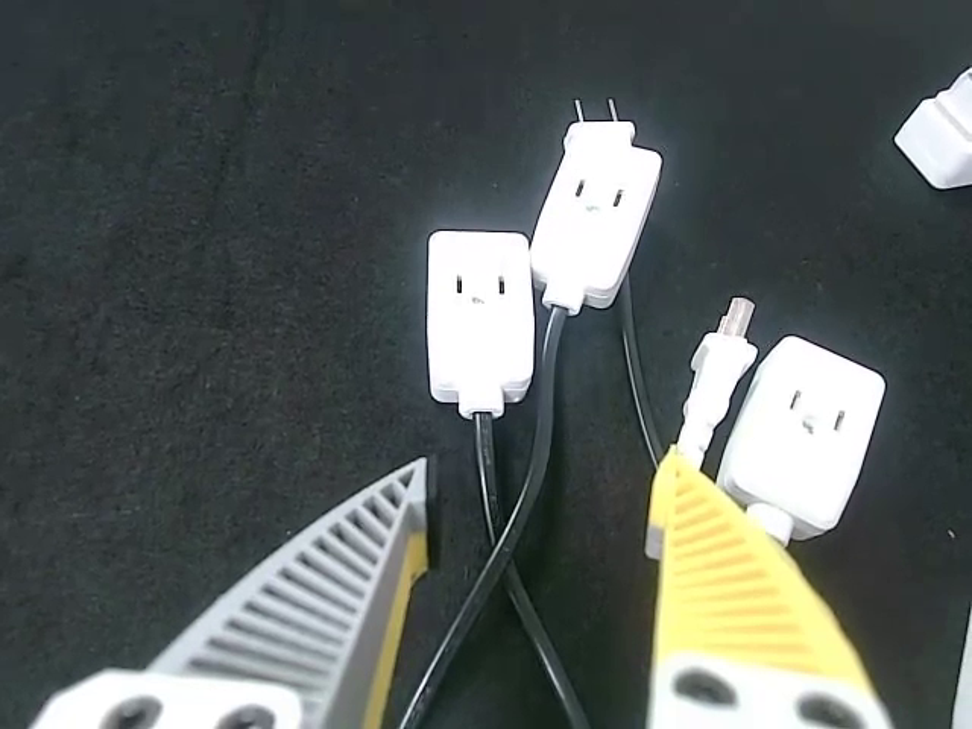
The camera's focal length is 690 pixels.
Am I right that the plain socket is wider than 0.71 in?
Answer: yes
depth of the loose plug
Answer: Depth: 7.5 in.
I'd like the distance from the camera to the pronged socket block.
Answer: Depth: 8.1 in.
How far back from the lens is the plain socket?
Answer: 7.5 in.
